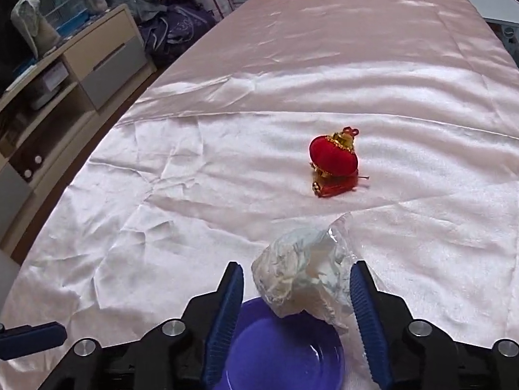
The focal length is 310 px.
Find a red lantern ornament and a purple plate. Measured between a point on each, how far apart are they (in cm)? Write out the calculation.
Red lantern ornament: at (334, 161), depth ≈ 21.1 cm
Purple plate: at (279, 384), depth ≈ 14.2 cm
Gap in the image plane ≈ 12.9 cm
Depth gap = 21.1 - 14.2 = 6.9 cm
Total distance = sqrt(gap in the image plane^2 + depth gap^2) = sqrt(12.9^2 + 6.9^2) = 14.6 cm
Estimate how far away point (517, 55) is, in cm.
96.3
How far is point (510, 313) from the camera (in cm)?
13.4
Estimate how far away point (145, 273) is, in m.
0.207
